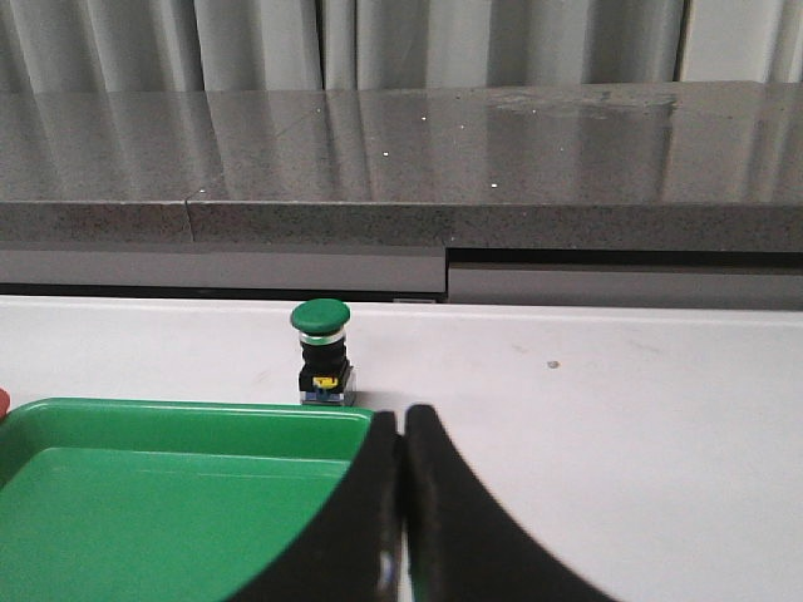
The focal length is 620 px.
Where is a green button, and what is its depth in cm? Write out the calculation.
Position in the image: (319, 316)
Opposite edges: (291, 316), (349, 316)
Span in the image = 349 - 291 = 58 px
True span ~ 3.6 cm
Distance = focal length * true span / span in the image = 620 * 3.6 / 58 = 38.5 cm
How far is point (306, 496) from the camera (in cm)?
35.4
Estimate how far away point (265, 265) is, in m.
0.569
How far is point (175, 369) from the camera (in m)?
0.481
